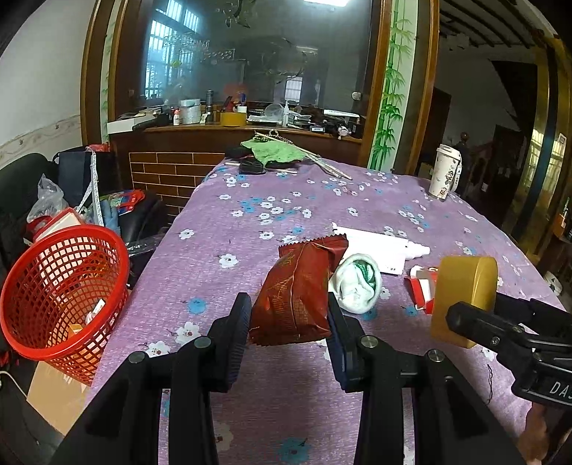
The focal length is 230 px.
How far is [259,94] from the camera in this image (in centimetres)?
88.8

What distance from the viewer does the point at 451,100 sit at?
3.21 metres

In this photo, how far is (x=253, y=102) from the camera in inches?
35.62

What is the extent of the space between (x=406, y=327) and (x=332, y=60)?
3.492 ft

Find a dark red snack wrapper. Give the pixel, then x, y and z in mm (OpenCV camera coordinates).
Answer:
(297, 293), at (5, 27, 97)

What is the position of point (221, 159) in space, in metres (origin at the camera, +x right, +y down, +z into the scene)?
(-0.259, -0.293, 0.856)

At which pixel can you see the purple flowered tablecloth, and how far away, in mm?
[251,260], 282 mm

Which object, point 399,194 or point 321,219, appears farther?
point 399,194

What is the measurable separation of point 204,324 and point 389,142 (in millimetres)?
1146

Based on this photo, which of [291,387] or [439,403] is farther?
[291,387]

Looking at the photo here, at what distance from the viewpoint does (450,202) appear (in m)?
0.63

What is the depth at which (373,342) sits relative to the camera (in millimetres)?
73

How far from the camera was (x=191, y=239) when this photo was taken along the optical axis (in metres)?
0.30

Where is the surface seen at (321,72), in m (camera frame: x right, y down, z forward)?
(0.159, -0.724, 0.835)

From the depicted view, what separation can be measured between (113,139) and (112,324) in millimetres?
1119

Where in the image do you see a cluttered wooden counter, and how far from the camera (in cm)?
(251,123), 84.3 cm

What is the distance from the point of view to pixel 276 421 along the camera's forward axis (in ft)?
0.41

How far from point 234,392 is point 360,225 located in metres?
0.34

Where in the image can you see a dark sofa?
(14,186)

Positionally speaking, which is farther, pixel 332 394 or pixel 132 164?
pixel 132 164

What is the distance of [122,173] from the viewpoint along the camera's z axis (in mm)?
937

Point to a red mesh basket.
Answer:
(62, 293)
